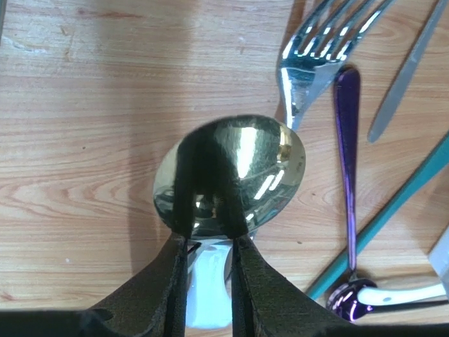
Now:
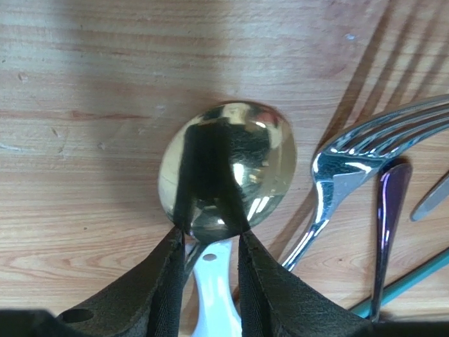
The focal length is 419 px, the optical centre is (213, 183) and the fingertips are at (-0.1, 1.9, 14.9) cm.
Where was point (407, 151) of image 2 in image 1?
[354, 59]
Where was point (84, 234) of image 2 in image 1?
[82, 155]
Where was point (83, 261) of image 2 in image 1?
[80, 192]
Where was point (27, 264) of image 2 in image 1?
[28, 195]
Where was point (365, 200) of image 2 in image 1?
[327, 116]
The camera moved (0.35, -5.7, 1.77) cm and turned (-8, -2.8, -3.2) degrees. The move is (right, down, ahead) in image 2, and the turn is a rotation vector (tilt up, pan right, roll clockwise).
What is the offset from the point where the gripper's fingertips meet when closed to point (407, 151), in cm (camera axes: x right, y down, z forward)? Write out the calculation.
Same point in image 1: (354, 59)
Lens distortion: small
With the camera's turn undone = (354, 59) rotated by (8, 2.8, 3.2) degrees = (394, -1)
Parallax in y = -1 - 151 = -152 px
Pixels from centre = -1 - 183 = -184 px
Depth = (focal length × move down - pixels from centre × move ahead) / parallax = (419 × (-5.7) - (-184) × 1.77) / (-152) = (-2388.3 - (-325.68)) / (-152) = -2062.62 / (-152) = 13.6 cm
Right of the camera = (x - centre x) × depth / focal length = (407 - 213) × 13.6 / 419 = 6.3 cm
Down from the camera = (y - centre y) × depth / focal length = (151 - 183) × 13.6 / 419 = -1.0 cm
From the fingertips = (right, down, depth) - fingertips = (6.3, -1.0, 13.6) - (-0.1, 1.9, 14.9) = (6.4, -2.9, -1.3) cm
Between the fingers? no
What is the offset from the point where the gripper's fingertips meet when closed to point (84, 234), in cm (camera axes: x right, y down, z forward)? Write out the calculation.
Same point in image 1: (82, 155)
Lens distortion: small
With the camera's turn undone = (82, 155) rotated by (8, 2.8, 3.2) degrees = (105, 89)
Parallax in y = 89 - 234 = -145 px
Pixels from centre = 89 - 183 = -94 px
Depth = (focal length × move down - pixels from centre × move ahead) / parallax = (419 × (-5.7) - (-94) × 1.77) / (-145) = (-2388.3 - (-166.38)) / (-145) = -2221.92 / (-145) = 15.3 cm
Right of the camera = (x - centre x) × depth / focal length = (84 - 213) × 15.3 / 419 = -4.7 cm
Down from the camera = (y - centre y) × depth / focal length = (234 - 183) × 15.3 / 419 = 1.9 cm
From the fingertips = (right, down, depth) - fingertips = (-4.7, 1.9, 15.3) - (-0.1, 1.9, 14.9) = (-4.6, 0.0, 0.4) cm
Between the fingers? maybe
